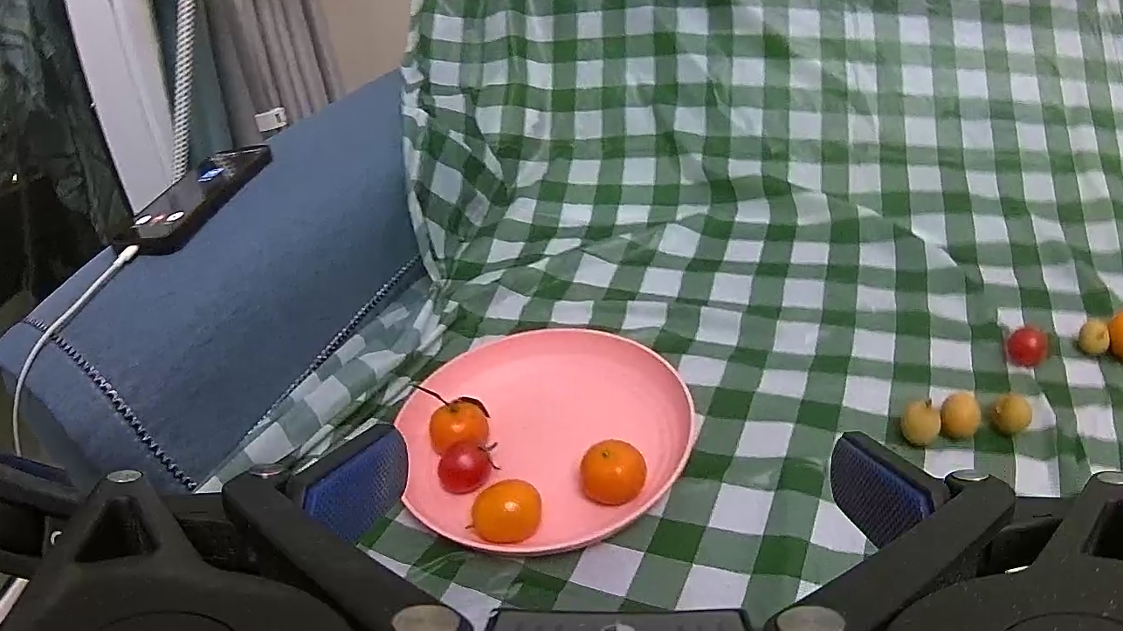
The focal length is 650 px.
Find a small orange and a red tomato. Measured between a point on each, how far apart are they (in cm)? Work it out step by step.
Small orange: pixel (609, 469), depth ≈ 36.1 cm
Red tomato: pixel (464, 465), depth ≈ 38.0 cm
Difference across the image ≈ 9.0 cm
Depth difference = 38.0 - 36.1 = 1.9 cm
Distance = sqrt(difference across the image^2 + depth difference^2) = sqrt(9.0^2 + 1.9^2) = 9.2 cm
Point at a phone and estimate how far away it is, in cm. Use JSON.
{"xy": [173, 217], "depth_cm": 39.9}
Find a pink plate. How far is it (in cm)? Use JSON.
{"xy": [556, 390], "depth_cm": 45.7}
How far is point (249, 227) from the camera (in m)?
0.43
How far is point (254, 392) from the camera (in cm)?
39.8
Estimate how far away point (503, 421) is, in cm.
43.7
